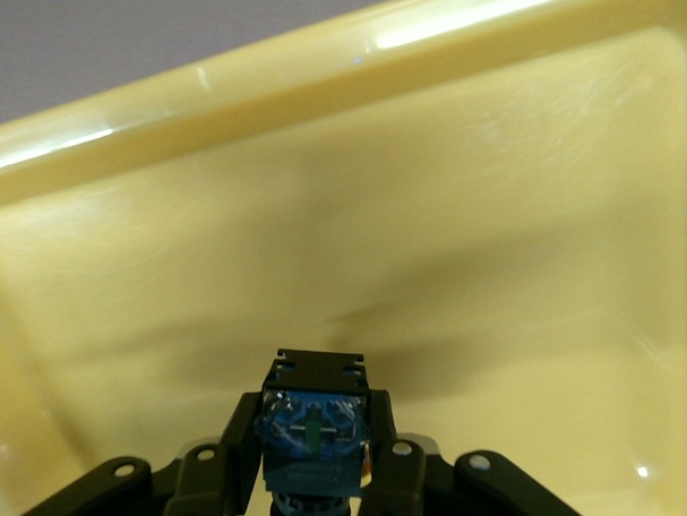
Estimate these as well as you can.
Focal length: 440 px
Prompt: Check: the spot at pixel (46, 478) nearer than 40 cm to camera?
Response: yes

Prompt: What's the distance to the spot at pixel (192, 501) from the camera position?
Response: approximately 9.0 cm

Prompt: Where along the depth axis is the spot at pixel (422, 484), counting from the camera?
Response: approximately 10.1 cm

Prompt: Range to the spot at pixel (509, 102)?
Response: approximately 14.6 cm

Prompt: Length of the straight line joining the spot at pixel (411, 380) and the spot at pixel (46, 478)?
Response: approximately 18.5 cm

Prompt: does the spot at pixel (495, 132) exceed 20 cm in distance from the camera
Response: no

